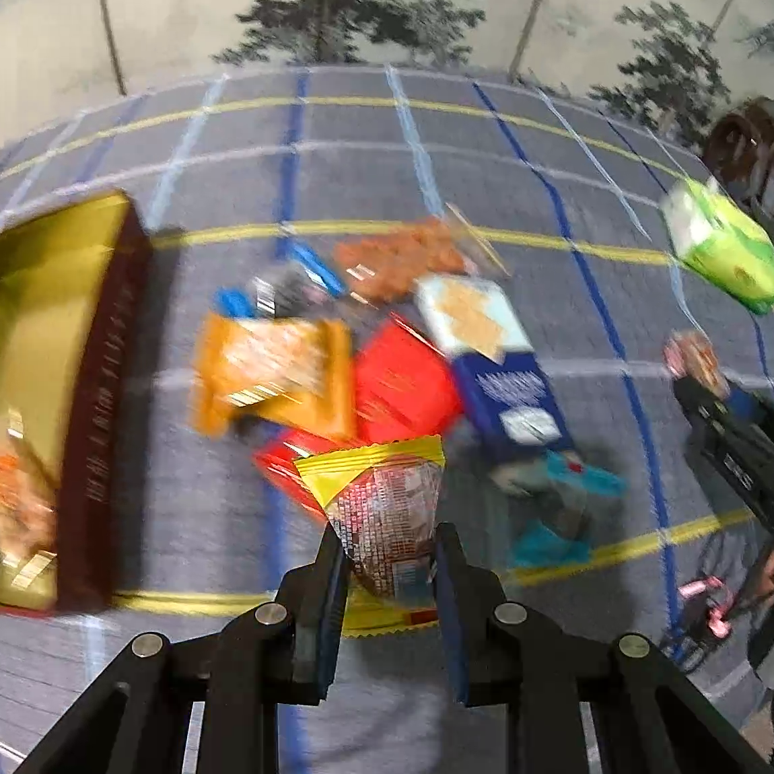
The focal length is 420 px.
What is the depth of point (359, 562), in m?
0.11
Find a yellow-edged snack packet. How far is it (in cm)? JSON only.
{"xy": [377, 495], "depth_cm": 11.2}
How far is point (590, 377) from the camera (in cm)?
22.8
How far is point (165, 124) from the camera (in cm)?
28.9
